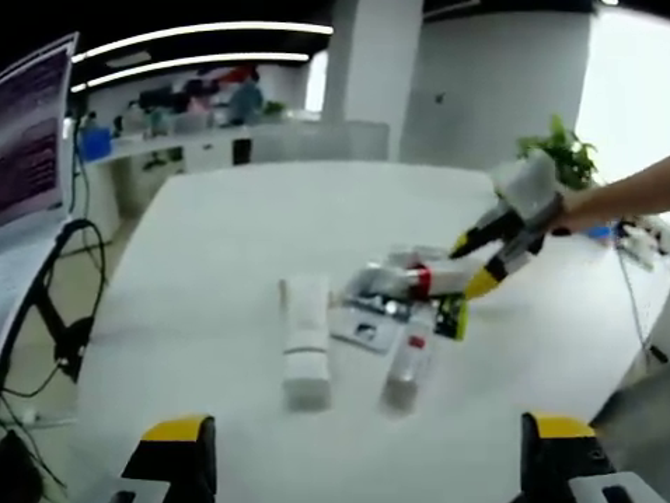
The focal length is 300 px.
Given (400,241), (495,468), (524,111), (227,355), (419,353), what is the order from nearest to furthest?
(495,468) < (419,353) < (227,355) < (400,241) < (524,111)

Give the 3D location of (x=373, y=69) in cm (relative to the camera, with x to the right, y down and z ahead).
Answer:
(31.7, -172.4, 240.1)

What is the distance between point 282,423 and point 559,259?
663 millimetres

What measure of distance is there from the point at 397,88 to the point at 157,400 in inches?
120.10

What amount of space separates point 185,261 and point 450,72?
3315 millimetres

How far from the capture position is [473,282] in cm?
34.6

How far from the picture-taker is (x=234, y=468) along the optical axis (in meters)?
0.169

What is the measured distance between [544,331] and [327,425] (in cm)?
31.7

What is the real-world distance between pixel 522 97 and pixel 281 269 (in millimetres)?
2795

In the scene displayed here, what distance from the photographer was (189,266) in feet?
1.371

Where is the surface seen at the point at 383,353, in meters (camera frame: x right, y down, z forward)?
(0.049, 0.104, 0.288)

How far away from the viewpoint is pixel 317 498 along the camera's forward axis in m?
0.154

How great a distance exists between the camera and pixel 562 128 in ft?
2.729

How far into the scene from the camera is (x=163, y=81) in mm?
3700

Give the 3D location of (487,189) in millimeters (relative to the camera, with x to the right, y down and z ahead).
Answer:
(581, -256, 1034)

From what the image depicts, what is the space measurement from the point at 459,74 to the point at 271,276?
321.2 cm

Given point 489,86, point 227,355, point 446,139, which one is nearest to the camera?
point 227,355

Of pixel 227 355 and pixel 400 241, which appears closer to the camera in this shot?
pixel 227 355

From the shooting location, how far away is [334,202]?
27.49 inches

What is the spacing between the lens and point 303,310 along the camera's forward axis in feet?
1.008

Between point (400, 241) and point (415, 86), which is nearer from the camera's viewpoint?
point (400, 241)

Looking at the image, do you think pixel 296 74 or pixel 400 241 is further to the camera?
pixel 296 74

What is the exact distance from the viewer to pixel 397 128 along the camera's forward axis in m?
2.850
